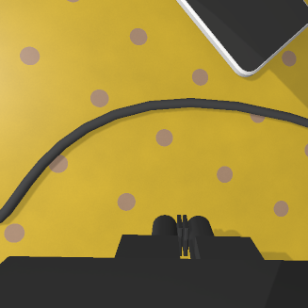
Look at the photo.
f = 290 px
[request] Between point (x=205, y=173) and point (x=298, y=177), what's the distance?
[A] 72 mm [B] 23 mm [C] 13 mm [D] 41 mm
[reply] [A] 72 mm
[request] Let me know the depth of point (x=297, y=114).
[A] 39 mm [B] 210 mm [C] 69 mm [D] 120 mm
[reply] [B] 210 mm
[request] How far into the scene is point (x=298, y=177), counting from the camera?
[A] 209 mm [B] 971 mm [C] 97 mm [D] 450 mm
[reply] [A] 209 mm
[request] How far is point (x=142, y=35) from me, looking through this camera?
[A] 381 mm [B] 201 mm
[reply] [B] 201 mm
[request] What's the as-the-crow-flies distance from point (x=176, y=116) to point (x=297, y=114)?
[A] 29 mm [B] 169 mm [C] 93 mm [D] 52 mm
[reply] [C] 93 mm
